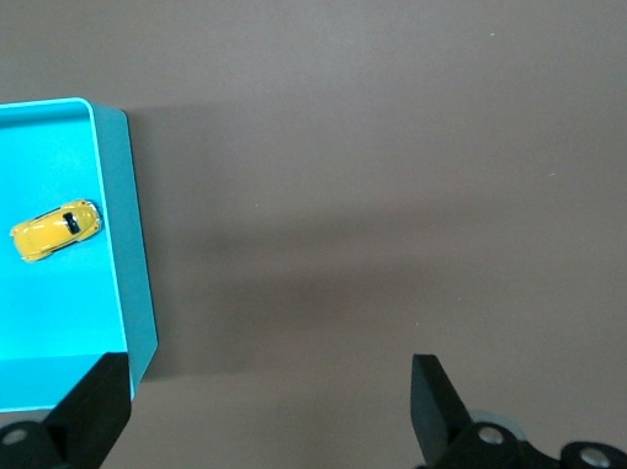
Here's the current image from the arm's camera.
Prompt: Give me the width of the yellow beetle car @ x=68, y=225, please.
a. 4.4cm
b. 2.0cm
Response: a.

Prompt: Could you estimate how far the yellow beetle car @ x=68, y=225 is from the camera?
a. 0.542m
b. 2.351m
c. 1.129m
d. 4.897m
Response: a.

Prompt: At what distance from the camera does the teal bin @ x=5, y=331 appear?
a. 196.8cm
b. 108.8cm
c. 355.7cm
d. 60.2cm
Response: d.

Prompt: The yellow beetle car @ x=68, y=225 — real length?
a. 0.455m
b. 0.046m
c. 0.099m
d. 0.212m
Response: c.

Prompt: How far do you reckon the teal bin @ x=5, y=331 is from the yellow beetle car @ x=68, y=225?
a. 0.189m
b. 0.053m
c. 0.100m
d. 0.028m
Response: a.

